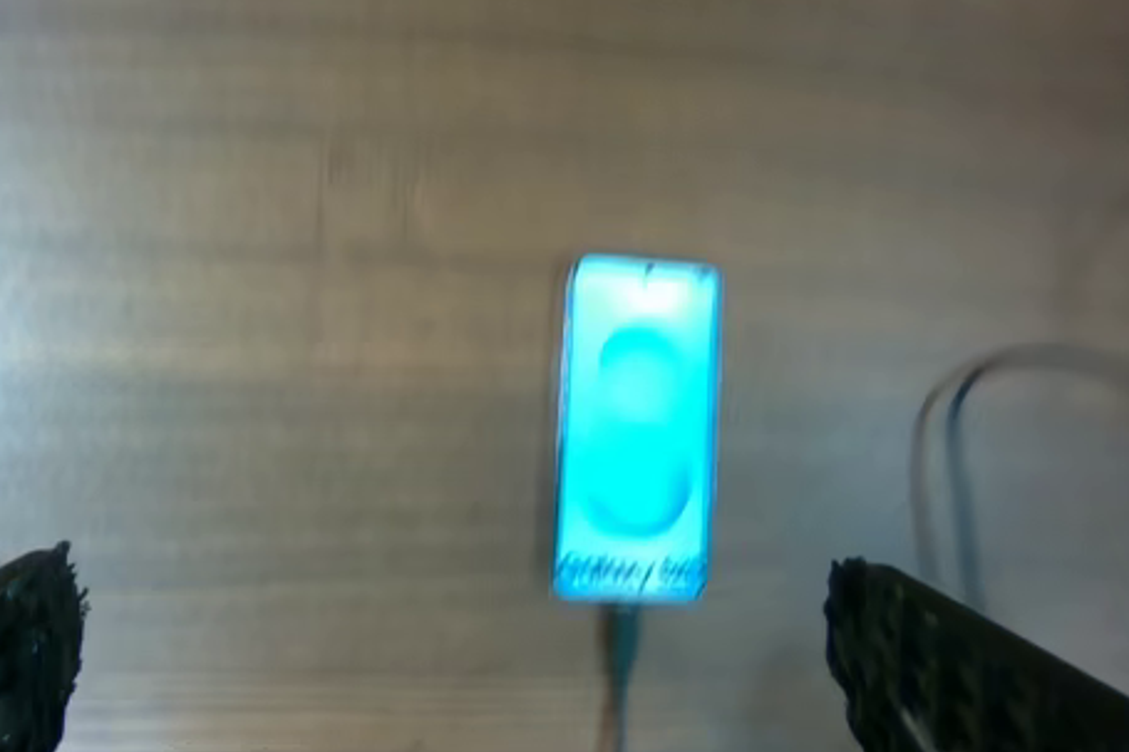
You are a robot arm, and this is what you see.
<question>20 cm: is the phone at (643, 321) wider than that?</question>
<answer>No.</answer>
